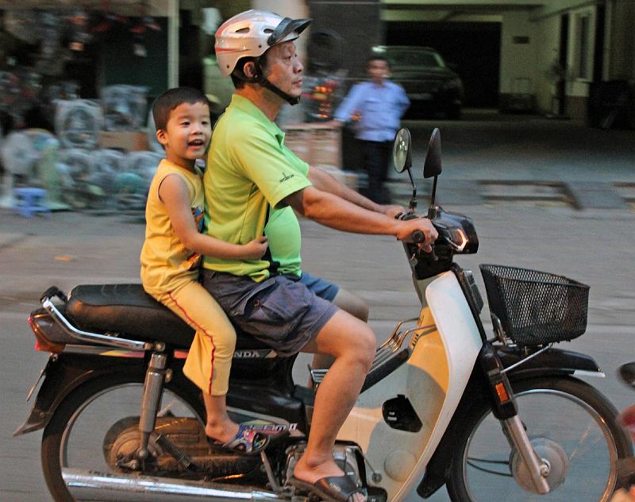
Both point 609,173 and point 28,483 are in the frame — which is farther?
point 609,173

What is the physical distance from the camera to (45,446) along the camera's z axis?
10.8 feet

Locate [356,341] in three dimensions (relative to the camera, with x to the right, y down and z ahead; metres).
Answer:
(0.13, 0.30, 3.12)

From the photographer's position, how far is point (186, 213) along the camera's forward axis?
120 inches

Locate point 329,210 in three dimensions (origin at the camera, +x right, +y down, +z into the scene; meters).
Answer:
(0.04, -0.13, 2.98)

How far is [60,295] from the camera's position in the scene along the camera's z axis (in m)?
3.34

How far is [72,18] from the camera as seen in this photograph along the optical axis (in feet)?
33.5

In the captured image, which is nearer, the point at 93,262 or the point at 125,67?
the point at 93,262

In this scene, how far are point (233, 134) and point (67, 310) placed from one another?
86 cm

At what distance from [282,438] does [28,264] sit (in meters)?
4.89

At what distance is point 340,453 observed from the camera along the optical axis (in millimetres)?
3277

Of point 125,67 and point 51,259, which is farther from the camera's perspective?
point 125,67

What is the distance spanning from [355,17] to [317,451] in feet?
26.5

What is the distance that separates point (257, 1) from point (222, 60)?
8.01m

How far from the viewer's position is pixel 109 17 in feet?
33.6

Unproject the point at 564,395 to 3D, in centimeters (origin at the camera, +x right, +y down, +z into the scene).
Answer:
(88, 51, 327)

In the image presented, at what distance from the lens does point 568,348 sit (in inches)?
224

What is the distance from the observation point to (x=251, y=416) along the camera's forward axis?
128 inches

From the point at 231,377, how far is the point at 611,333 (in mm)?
3563

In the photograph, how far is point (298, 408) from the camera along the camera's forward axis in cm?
327

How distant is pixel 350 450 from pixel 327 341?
448 millimetres

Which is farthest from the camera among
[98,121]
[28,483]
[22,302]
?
[98,121]

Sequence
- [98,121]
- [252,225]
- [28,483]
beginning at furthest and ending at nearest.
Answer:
[98,121], [28,483], [252,225]
